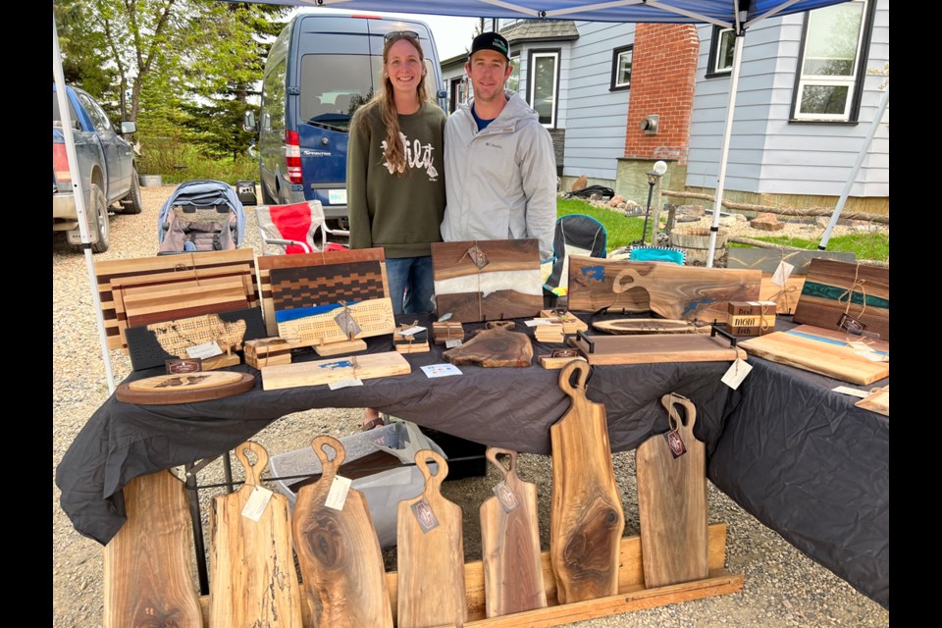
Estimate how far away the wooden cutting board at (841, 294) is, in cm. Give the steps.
Endpoints: (795, 307), (889, 308)
True span: about 34.5 cm
Span in the image = sqrt((889 - 795)^2 + (308 - 307)^2) = 94 px
Focal length: about 550 px
Depth = focal length * true span / span in the image = 550 * 34.5 / 94 = 201.9 cm
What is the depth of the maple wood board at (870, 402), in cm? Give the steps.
Endpoints: (855, 403), (889, 403)
True span: about 9.3 cm
Span in the image = 889 - 855 = 34 px
Depth = focal length * true span / span in the image = 550 * 9.3 / 34 = 150.4 cm
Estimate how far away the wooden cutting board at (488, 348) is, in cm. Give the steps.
Endpoints: (444, 351), (533, 351)
True span: about 30.6 cm
Span in the image = 533 - 444 = 89 px
Depth = focal length * true span / span in the image = 550 * 30.6 / 89 = 189.1 cm
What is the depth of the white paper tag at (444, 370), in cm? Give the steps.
Endpoints: (423, 372), (459, 368)
True span: about 11.6 cm
Span in the image = sqrt((459 - 423)^2 + (372 - 368)^2) = 36 px
Depth = focal length * true span / span in the image = 550 * 11.6 / 36 = 177.2 cm
